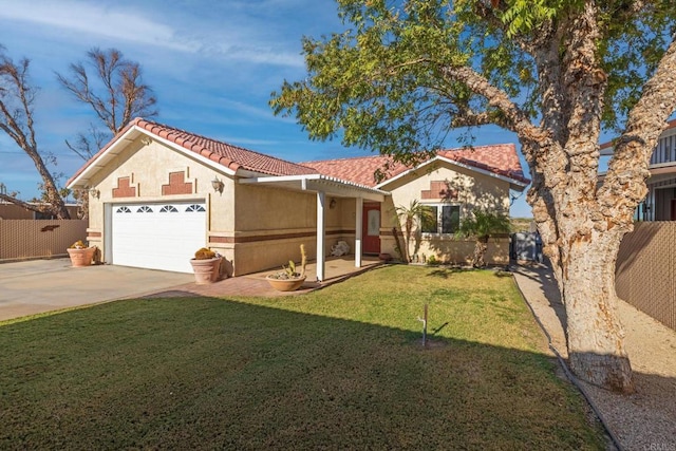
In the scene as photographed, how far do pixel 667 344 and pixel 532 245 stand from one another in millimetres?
10347

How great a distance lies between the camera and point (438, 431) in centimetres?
307

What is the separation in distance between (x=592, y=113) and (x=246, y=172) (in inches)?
335

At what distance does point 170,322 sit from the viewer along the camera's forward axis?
609 cm

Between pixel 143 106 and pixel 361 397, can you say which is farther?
pixel 143 106

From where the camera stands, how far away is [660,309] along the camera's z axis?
6.44 m

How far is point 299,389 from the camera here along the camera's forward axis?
3801 millimetres

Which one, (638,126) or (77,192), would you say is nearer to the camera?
(638,126)

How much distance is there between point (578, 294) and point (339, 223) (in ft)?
42.3

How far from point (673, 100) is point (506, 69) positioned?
5.05 meters

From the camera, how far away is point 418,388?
3.86 meters

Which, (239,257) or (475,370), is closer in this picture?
(475,370)

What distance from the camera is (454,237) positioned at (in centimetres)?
1338

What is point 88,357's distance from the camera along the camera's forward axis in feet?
14.9

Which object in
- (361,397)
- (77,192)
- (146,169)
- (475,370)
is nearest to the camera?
(361,397)

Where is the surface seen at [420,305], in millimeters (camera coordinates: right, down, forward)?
(1906, 1846, 7578)

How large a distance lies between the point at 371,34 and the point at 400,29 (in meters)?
0.64

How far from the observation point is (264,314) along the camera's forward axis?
6.71 meters

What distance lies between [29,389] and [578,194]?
7040mm

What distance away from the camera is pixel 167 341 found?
17.0ft

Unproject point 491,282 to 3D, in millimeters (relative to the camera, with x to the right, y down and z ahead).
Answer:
(4841, 1797, 10383)

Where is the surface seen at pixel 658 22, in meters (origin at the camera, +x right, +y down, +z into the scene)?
(6.96, -4.40, 7.16)

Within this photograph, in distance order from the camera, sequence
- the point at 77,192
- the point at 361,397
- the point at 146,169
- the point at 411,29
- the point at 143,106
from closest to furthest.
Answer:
the point at 361,397
the point at 411,29
the point at 146,169
the point at 77,192
the point at 143,106
